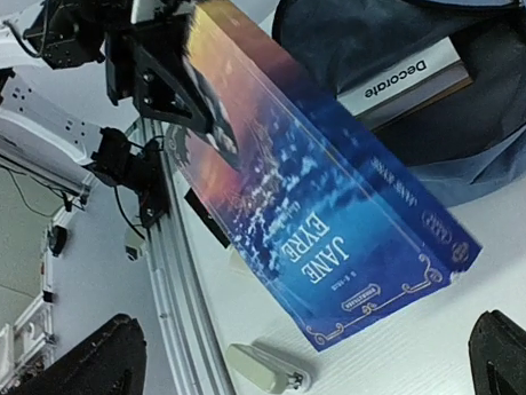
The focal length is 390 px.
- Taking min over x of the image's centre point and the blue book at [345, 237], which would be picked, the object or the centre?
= the centre
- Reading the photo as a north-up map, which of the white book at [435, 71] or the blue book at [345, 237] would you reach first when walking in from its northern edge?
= the white book
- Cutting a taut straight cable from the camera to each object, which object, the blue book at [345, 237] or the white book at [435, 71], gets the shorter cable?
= the blue book
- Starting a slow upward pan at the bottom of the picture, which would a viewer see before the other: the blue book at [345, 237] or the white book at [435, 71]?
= the blue book
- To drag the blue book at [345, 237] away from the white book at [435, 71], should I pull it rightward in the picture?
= no
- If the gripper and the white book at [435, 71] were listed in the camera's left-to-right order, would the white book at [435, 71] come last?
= yes
